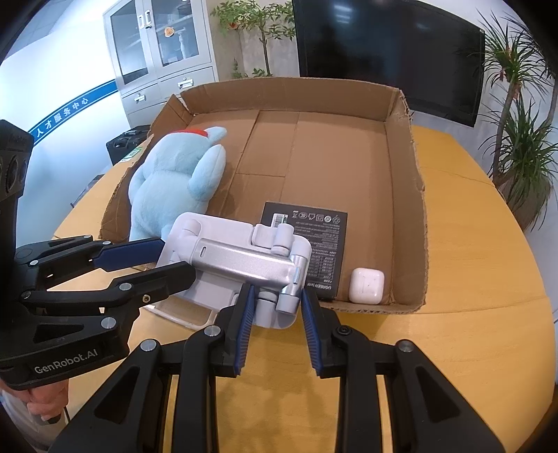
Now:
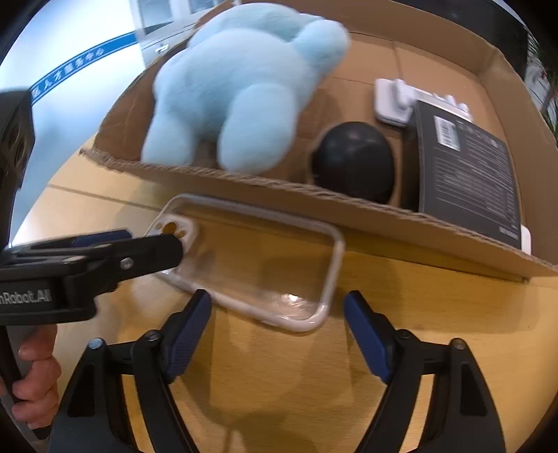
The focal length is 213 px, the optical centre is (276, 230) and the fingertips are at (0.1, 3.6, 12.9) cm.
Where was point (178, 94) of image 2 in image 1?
[139, 220]
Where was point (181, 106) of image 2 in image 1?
[142, 226]
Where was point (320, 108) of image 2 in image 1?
[222, 204]
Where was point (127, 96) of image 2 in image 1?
[113, 201]
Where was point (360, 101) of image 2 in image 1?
[248, 195]
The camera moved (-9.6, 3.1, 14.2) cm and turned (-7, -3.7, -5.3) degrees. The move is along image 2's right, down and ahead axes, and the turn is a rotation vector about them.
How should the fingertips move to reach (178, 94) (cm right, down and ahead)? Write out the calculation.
Same point in image 1: (139, 220)
Lens distortion: too large to triangulate
Estimated depth ~ 11.0 cm
Right of the camera ~ -6.5 cm
Down from the camera ~ -9.0 cm
Offset = (right, down, depth) - fingertips = (-6.5, -9.0, 11.0) - (0.1, 3.6, 12.9) = (-6.6, -12.6, -1.9) cm
If I closed now, would that point be between the fingertips? no
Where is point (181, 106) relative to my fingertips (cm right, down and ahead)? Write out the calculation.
Same point in image 1: (142, 226)
Lens distortion: too large to triangulate
Estimated depth ~ 11.4 cm
Right of the camera ~ -6.3 cm
Down from the camera ~ -8.2 cm
Offset = (right, down, depth) - fingertips = (-6.3, -8.2, 11.4) - (0.1, 3.6, 12.9) = (-6.4, -11.8, -1.5) cm
If I closed now, would that point be between the fingertips? no
